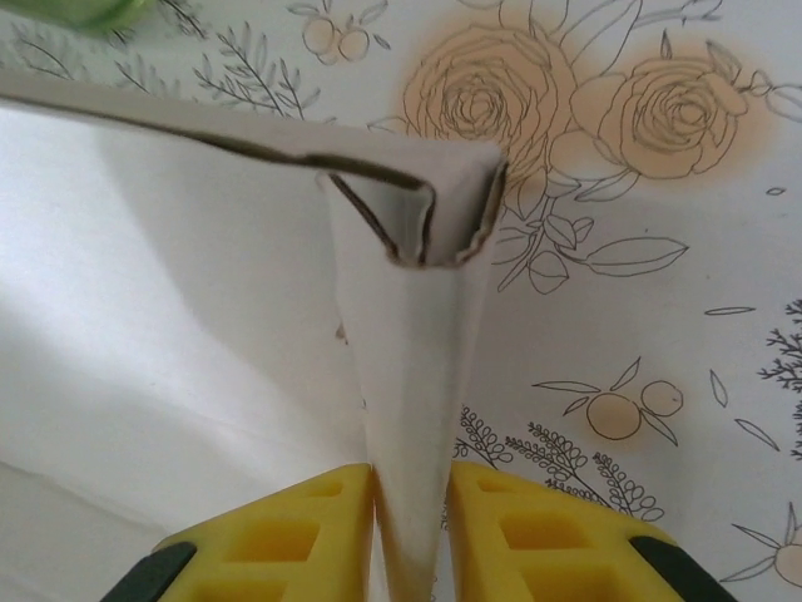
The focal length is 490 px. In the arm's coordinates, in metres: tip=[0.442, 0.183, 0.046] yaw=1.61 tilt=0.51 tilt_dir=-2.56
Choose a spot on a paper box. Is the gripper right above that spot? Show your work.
Paper box: at (407, 364)
Where the gripper would land: (410, 487)
Offset right in the image ≈ -0.003 m
Offset up in the image ≈ 0.021 m
Image right, in the arm's axes = (cos(yaw), sin(yaw)) = (cos(1.61), sin(1.61)) = (-0.039, 0.999)
Image up, in the arm's axes = (-sin(yaw), cos(yaw)) = (-0.999, -0.039)
Move = offset right × image right + offset up × image up = -0.003 × (-0.039, 0.999) + 0.021 × (-0.999, -0.039) = (-0.021, -0.004) m
New position = tip + move = (0.442, 0.183) + (-0.021, -0.004) = (0.421, 0.179) m
Distance to move = √((-0.021)² + (-0.004)²) = 0.021 m
Lined up (within 0.02 m)? 0.021 ≥ 0.02, so no
